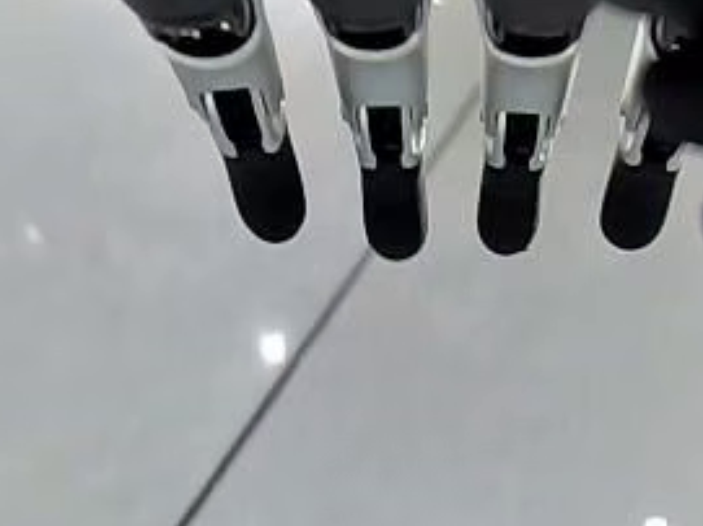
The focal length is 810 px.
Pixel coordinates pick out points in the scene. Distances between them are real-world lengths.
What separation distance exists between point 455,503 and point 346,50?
0.518 m

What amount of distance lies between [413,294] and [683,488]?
304mm

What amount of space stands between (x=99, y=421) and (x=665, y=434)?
0.470 m

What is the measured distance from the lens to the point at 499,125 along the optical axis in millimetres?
164

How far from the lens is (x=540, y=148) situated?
0.167m

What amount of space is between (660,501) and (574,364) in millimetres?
155

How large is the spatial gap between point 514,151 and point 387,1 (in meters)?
0.060

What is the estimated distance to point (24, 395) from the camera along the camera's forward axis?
0.633 m

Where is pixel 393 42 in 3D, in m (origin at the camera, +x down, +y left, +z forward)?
(-0.035, -0.008, 0.143)

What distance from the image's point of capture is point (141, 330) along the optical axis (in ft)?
2.260

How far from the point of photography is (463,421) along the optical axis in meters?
0.669

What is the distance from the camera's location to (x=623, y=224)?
0.541 feet

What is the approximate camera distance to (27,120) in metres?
0.848

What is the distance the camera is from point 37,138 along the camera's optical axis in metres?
0.832

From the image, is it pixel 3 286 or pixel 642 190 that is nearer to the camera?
pixel 642 190

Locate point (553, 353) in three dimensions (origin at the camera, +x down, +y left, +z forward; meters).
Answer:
(0.082, -0.187, 0.740)

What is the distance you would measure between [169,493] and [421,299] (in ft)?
0.960

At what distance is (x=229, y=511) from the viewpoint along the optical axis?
0.585 m

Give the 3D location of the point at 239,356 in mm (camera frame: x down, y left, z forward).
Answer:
(77, 89, 680)
